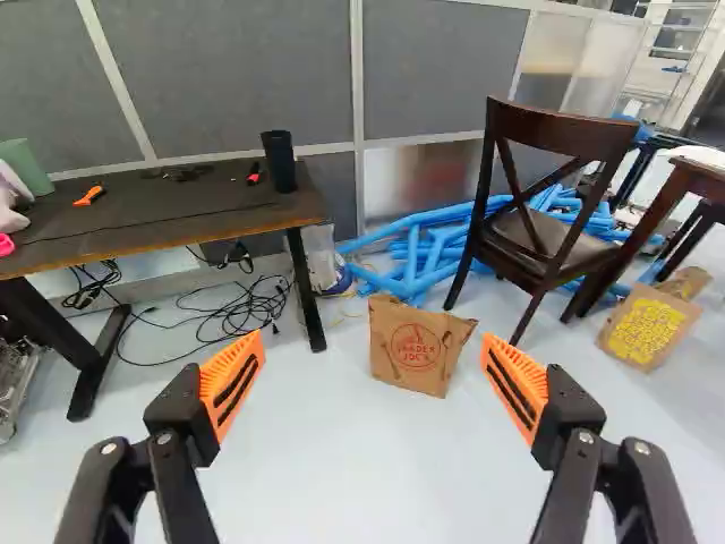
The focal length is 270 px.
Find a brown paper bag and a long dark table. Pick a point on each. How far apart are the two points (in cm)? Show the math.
Brown paper bag: at (414, 355), depth ≈ 99.6 cm
Long dark table: at (148, 217), depth ≈ 74.3 cm
Difference in the image plane ≈ 88.7 cm
Depth difference = 99.6 - 74.3 = 25.3 cm
Distance = √(difference in the image plane² + depth difference²) = √(88.7² + 25.3²) = 92.2 cm
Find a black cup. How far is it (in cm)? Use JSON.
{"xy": [280, 162], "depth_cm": 80.5}
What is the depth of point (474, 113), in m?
1.37
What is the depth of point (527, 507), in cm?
77.2
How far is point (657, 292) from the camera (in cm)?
100.6
